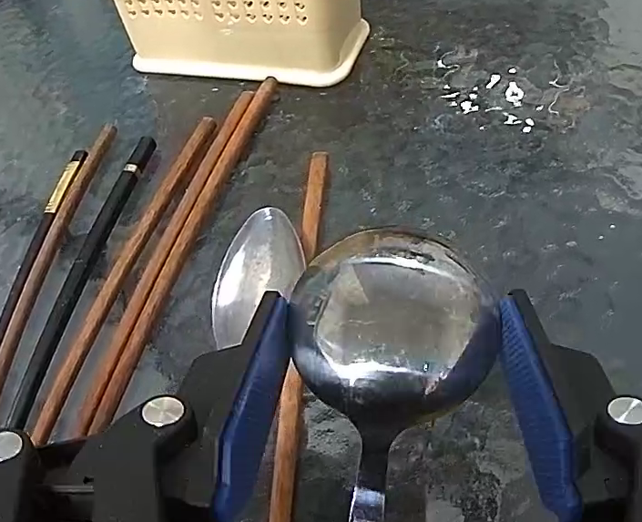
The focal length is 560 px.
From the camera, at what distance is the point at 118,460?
7.2 centimetres

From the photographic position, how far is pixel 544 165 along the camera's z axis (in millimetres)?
222

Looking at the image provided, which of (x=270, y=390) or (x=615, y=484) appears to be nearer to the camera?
(x=615, y=484)

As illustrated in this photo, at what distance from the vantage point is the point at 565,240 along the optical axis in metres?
0.199

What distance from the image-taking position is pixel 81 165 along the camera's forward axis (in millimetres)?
256

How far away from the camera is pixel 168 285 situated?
0.208m

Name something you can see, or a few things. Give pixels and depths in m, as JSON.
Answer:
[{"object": "ladle", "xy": [392, 327], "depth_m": 0.112}, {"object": "spoon", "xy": [257, 272], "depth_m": 0.183}, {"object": "chopsticks", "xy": [175, 228], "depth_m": 0.222}]

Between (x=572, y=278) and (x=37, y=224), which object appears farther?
(x=37, y=224)

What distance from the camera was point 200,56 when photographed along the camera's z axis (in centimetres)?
28.4

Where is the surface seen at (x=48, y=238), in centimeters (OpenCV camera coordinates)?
(-12.1, -0.5, 22.9)

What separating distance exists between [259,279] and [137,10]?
0.183 meters

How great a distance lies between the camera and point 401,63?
277 millimetres

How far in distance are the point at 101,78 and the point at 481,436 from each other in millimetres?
284

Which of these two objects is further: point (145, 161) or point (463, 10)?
point (463, 10)

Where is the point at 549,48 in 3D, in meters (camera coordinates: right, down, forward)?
(0.123, -0.112, 0.269)

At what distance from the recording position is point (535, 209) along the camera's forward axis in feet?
0.690

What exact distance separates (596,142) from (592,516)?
0.201 metres

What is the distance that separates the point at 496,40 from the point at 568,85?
0.173 ft
